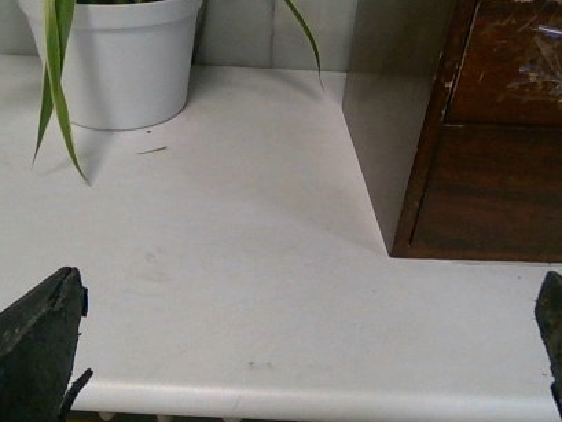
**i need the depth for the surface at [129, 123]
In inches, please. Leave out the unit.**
21.1

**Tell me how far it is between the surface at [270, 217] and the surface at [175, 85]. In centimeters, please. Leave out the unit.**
19.3

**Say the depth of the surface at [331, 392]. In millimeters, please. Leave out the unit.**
316

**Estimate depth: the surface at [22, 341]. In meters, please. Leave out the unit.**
0.077

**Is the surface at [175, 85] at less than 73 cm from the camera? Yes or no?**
Yes

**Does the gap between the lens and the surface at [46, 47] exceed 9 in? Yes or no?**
Yes

